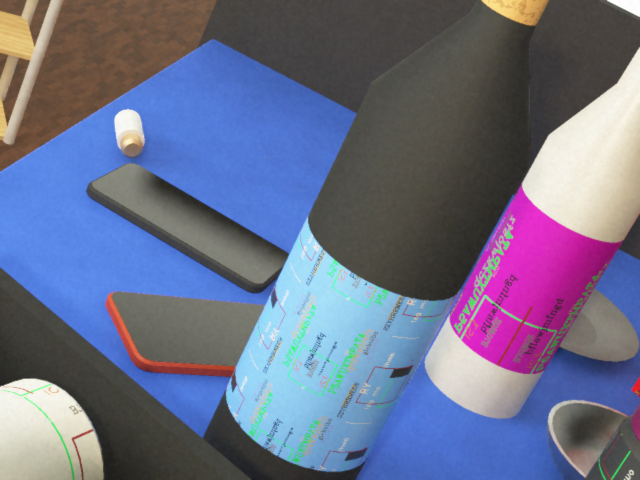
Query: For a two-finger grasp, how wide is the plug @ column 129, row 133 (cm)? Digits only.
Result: 2.0
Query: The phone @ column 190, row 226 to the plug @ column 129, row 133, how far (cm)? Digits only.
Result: 11.1
